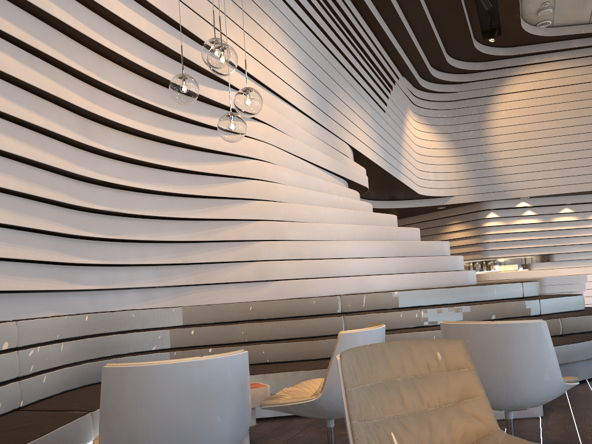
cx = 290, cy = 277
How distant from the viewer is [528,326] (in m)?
2.49

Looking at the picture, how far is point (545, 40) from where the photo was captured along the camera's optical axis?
35.6ft

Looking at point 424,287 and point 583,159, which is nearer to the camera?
point 424,287

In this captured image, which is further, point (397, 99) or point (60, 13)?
point (397, 99)

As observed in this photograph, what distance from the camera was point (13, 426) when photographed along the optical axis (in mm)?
2616

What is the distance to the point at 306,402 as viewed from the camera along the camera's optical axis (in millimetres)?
2609

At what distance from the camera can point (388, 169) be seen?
28.5 feet

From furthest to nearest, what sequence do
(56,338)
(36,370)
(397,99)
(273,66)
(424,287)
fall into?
(397,99)
(424,287)
(273,66)
(56,338)
(36,370)

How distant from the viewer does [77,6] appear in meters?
2.89

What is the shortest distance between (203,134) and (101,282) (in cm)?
141

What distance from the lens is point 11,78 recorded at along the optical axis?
8.68ft

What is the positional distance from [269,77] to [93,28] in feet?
6.77

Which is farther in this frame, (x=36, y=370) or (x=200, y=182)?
(x=200, y=182)

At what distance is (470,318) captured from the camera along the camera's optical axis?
4.95 m

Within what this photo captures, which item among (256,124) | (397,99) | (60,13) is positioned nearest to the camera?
(60,13)

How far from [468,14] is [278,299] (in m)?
7.97

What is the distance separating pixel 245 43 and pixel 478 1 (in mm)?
7042

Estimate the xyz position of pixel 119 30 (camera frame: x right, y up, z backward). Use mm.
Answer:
(-1070, 1549, -3207)

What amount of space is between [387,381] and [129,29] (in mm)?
2774

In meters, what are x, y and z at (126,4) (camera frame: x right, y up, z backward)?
(-1.01, 1.68, -3.15)

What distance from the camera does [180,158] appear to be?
3982 millimetres

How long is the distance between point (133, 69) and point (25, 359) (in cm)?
200

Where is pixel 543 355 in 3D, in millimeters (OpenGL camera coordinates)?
(1248, -388, -2513)
